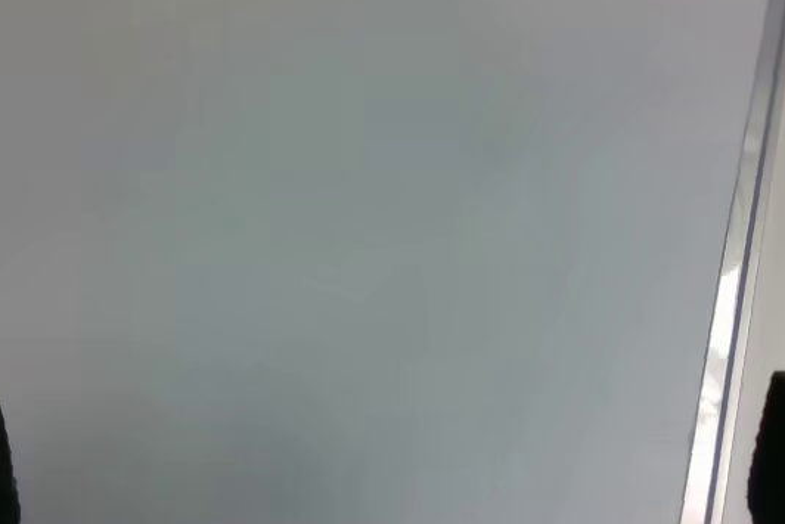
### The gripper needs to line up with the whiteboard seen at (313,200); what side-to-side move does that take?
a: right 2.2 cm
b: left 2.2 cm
b: left 2.2 cm

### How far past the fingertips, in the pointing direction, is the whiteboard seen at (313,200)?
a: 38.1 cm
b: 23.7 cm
a: 38.1 cm

